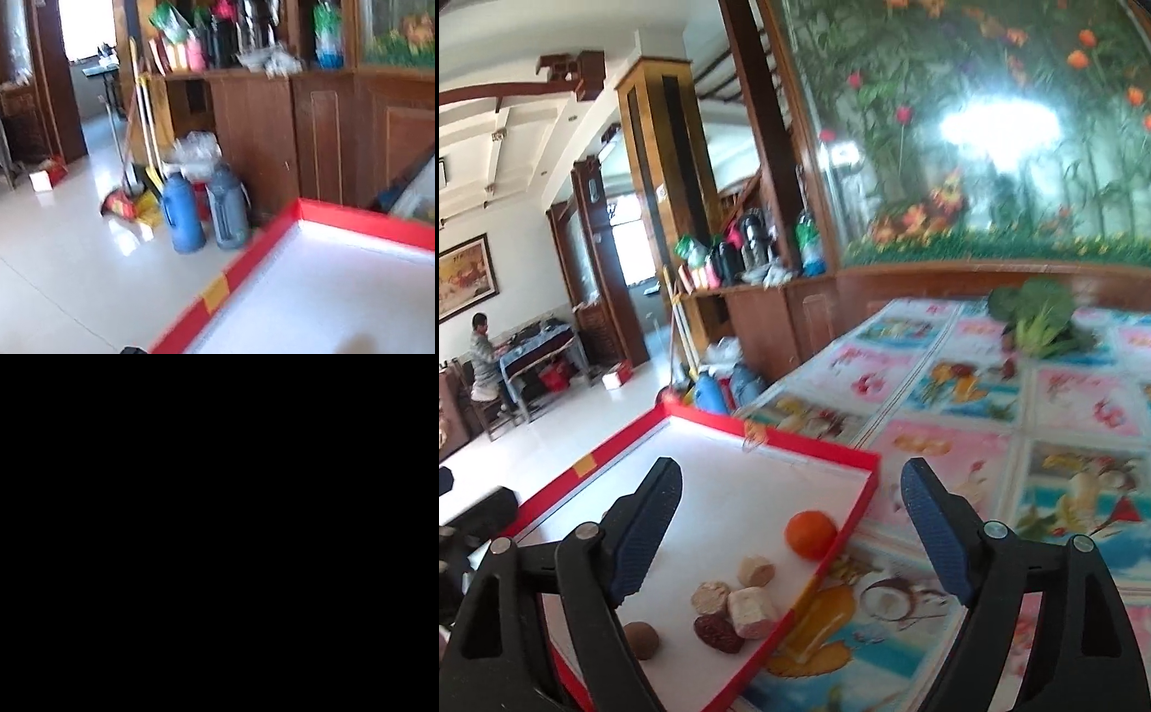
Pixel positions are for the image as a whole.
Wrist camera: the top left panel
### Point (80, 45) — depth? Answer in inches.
Its depth is about 175.9 in.

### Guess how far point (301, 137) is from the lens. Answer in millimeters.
It's 1553 mm away.

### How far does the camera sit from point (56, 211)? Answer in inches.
Its depth is about 102.0 in.

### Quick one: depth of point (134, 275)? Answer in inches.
It's roughly 68.3 in from the lens.

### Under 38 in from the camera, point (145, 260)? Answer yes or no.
No

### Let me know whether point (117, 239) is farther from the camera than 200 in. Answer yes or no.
No

